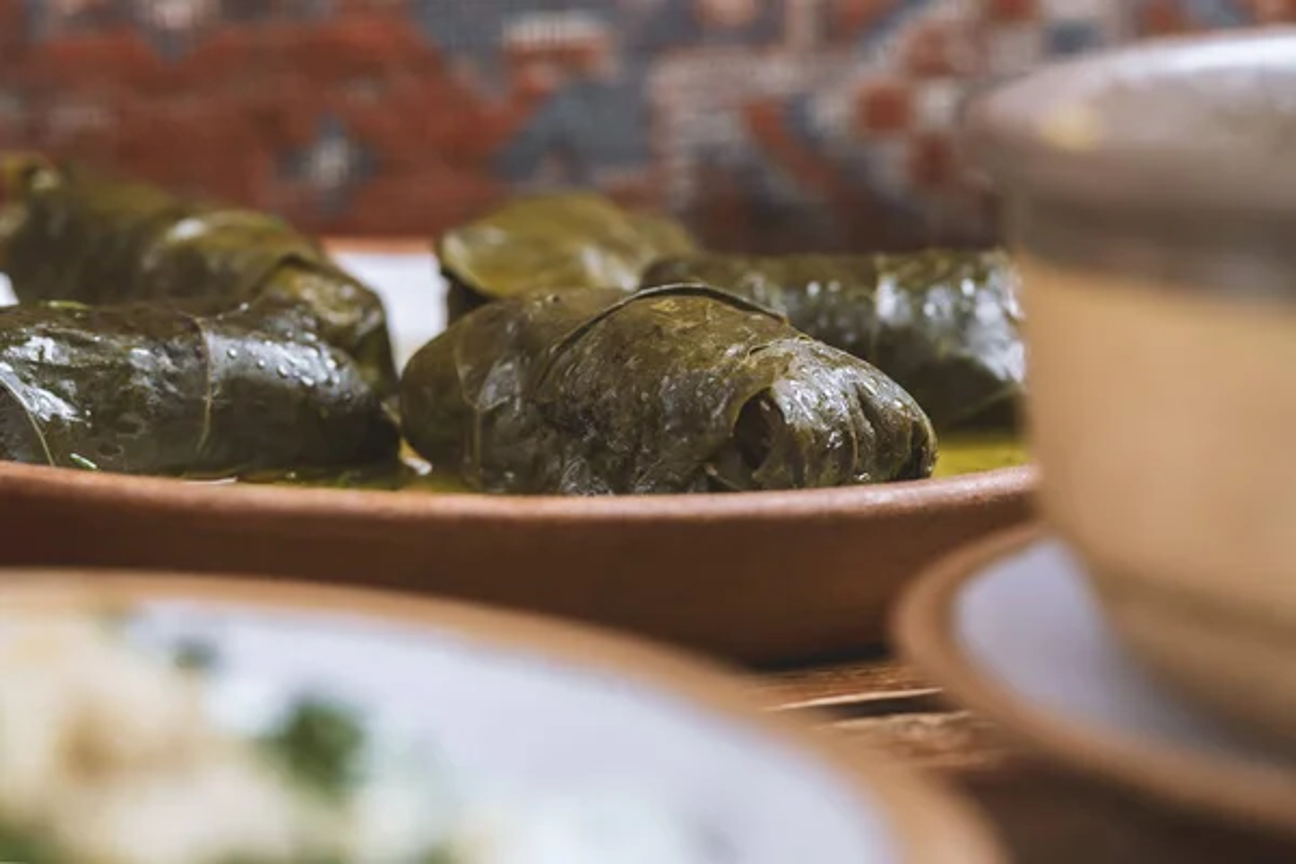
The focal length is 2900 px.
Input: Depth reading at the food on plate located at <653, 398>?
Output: 0.409 m
